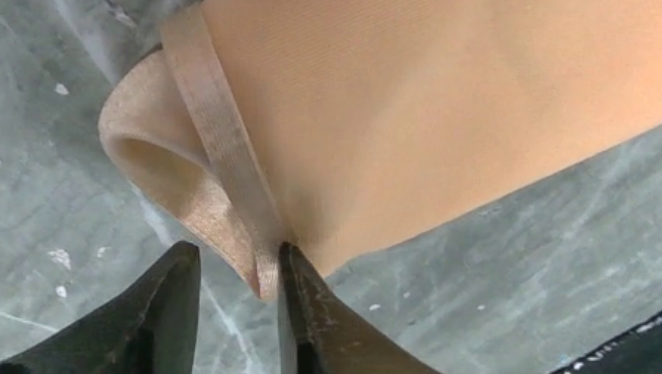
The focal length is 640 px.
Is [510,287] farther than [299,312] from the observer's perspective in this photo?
Yes

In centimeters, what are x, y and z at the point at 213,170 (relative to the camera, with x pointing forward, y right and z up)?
(11.5, -2.2, 0.3)

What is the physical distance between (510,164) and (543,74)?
2.5cm

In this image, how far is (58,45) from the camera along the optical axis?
0.118m

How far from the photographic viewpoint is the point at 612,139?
0.159 meters

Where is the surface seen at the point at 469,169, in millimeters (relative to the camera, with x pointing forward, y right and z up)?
(149, 31, 4)

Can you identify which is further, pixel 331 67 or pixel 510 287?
pixel 510 287

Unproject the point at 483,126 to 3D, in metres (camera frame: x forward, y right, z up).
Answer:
(0.140, 0.032, 0.013)

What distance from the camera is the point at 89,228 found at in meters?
0.150

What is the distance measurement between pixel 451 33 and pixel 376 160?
0.029 meters

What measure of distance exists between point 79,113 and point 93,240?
38mm

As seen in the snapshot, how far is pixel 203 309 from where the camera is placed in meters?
0.185

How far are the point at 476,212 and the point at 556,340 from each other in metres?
0.105

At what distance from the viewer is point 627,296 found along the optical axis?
0.262m

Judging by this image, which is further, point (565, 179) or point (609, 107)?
point (565, 179)

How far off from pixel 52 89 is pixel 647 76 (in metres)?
0.126

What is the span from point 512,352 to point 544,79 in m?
0.160

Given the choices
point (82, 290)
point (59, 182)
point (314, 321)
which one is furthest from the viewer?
point (82, 290)

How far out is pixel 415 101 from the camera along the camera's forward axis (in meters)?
0.127

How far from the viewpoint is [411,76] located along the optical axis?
0.400 feet

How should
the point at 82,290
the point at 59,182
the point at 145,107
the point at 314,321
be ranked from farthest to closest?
1. the point at 82,290
2. the point at 59,182
3. the point at 145,107
4. the point at 314,321

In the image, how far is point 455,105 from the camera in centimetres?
13.3

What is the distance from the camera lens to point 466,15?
0.119m
